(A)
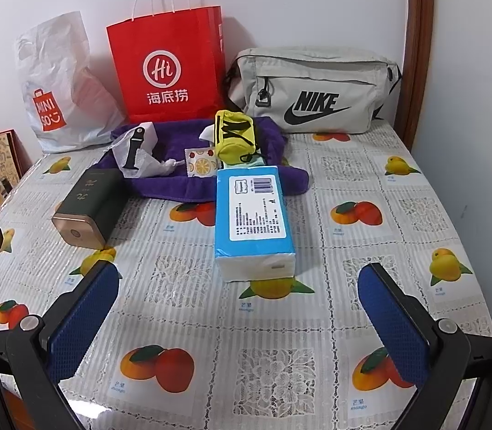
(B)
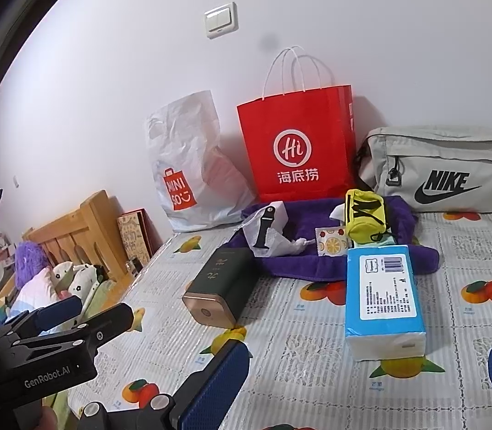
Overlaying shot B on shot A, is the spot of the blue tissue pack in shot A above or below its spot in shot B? Above
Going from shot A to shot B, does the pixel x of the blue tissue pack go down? No
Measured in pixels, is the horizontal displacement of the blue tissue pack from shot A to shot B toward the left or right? Right
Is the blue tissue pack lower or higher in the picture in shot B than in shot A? Lower
